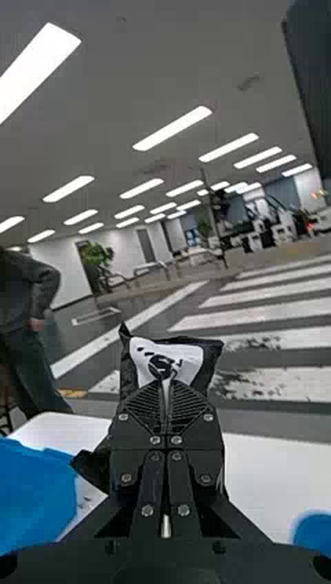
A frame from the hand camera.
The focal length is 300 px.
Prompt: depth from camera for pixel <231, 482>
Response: 0.42 meters.

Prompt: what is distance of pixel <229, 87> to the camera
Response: 3.45 meters.

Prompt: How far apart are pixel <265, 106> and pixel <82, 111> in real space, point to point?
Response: 2.60 meters.

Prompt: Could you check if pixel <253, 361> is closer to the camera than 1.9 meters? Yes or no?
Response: No.

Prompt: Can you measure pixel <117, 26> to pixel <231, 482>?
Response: 2.84 meters.

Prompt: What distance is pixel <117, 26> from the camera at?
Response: 2.17 meters.

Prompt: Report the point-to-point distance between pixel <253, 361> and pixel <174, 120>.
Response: 3.21 meters.

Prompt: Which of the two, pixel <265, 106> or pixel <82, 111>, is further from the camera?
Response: Pixel <265, 106>.

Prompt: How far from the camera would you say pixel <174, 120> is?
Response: 3.90 meters.

